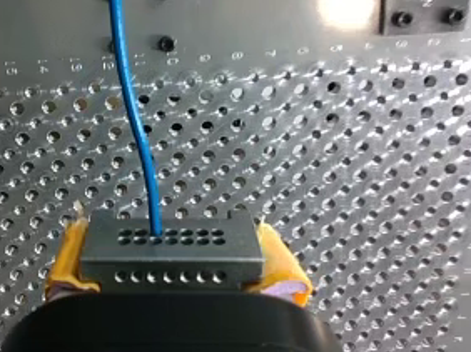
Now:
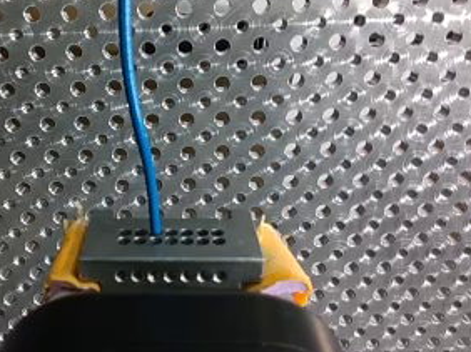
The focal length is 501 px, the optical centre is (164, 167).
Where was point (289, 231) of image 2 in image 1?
hidden
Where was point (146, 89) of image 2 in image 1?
hidden
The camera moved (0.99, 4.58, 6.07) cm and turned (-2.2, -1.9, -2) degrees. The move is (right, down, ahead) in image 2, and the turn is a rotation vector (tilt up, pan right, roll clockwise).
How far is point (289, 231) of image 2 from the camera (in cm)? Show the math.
Same point in image 1: hidden, so can't triangulate
Depth by eye: about 31.0 cm
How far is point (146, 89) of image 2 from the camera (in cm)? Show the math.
Same point in image 1: hidden, so can't triangulate
Depth by eye: about 28.2 cm
